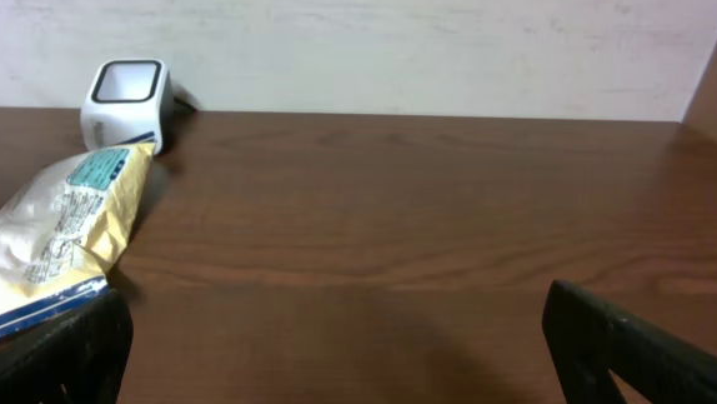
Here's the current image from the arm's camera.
you're the gripper. is the bag at (53, 235) less than 45cm from your fingertips? True or false?
True.
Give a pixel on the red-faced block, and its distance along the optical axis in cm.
I don't see the red-faced block anywhere in the frame.
